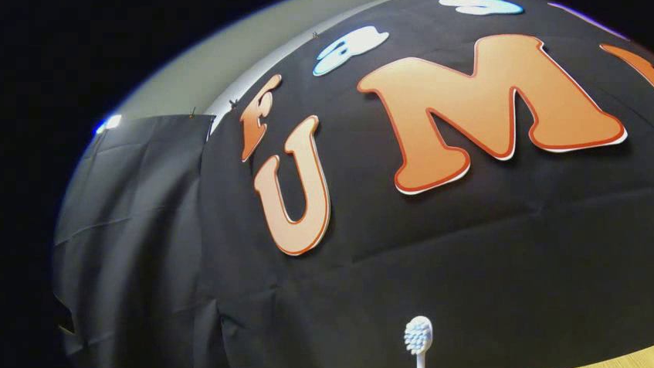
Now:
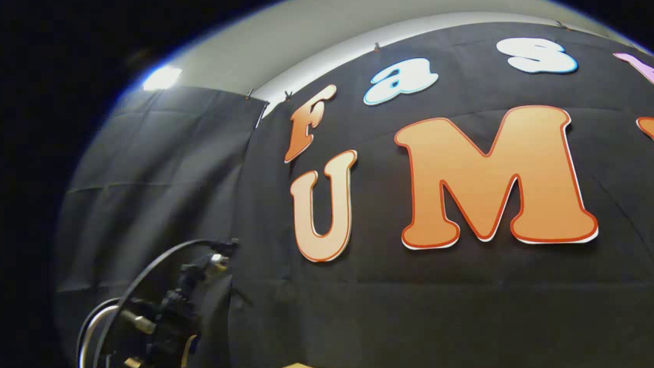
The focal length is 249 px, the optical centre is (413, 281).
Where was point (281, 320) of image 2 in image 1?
[281, 335]
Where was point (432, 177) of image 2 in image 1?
[415, 109]
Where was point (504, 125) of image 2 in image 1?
[479, 51]
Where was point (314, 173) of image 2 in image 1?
[275, 157]
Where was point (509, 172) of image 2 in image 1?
[505, 86]
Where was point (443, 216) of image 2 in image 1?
[442, 144]
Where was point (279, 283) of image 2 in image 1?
[267, 292]
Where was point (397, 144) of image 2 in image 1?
[362, 92]
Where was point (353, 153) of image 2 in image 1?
[313, 118]
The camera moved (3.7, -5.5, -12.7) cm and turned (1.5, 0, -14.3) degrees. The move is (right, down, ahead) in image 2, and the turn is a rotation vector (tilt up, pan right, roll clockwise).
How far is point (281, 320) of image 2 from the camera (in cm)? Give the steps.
Match in image 1: (281, 335)
Lens distortion: too large to triangulate
Estimated depth ~ 70.6 cm
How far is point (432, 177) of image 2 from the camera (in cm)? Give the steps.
Match in image 1: (415, 109)
Lens distortion: too large to triangulate
Estimated depth ~ 42.5 cm
